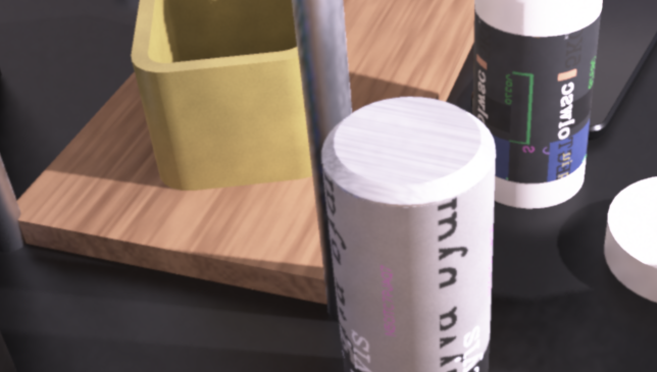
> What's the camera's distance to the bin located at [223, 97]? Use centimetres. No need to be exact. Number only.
46
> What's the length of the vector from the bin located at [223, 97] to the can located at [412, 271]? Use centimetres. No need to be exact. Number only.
18
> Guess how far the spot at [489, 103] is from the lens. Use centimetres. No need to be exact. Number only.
46
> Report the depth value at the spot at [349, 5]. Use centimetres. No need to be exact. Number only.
62
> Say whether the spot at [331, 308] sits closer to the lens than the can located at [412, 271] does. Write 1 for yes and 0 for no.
0
